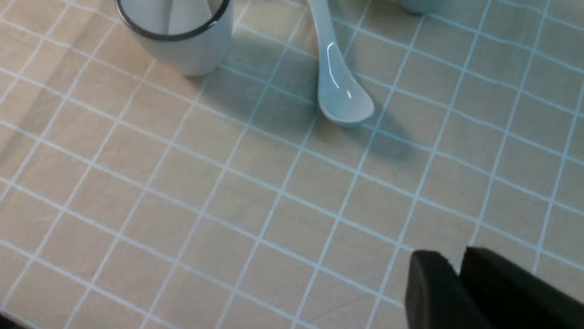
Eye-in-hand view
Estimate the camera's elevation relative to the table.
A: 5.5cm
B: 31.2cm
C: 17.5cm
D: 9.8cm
B: 31.2cm
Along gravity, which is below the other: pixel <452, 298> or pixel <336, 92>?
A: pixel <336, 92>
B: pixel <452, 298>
A: pixel <336, 92>
